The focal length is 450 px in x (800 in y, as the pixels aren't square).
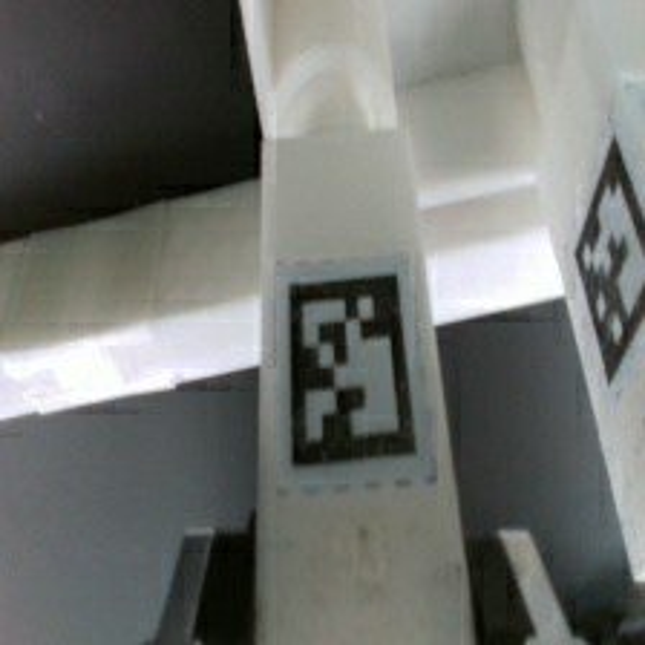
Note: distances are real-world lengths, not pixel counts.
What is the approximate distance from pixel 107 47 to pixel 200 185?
1.42 inches

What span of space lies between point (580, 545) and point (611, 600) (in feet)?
0.305

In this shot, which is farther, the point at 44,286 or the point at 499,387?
the point at 499,387

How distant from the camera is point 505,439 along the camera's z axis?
24.5 centimetres

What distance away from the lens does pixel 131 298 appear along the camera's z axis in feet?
0.475

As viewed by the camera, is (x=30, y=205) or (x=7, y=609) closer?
(x=30, y=205)

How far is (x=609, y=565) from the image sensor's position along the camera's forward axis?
0.339 metres

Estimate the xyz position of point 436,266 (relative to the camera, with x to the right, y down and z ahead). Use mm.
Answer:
(33, -9, 138)

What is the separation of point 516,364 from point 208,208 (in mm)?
146

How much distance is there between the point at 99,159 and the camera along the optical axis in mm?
149

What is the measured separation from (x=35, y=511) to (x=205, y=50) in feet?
0.670

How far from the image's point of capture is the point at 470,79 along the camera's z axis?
143mm

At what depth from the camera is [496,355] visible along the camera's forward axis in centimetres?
21.0

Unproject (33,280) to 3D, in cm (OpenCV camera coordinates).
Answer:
(-9.9, -0.7, 15.4)

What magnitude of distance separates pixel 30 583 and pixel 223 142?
0.256 m

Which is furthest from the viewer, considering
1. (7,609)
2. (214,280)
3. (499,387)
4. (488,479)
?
(7,609)

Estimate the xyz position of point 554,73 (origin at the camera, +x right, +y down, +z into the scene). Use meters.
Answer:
(0.059, -0.036, 0.119)

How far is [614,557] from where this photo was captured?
1.084 feet

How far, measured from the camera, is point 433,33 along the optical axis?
0.135 metres

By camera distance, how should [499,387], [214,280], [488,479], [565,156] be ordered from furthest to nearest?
1. [488,479]
2. [499,387]
3. [214,280]
4. [565,156]

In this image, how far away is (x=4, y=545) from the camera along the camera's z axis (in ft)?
0.890

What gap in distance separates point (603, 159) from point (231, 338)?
105mm
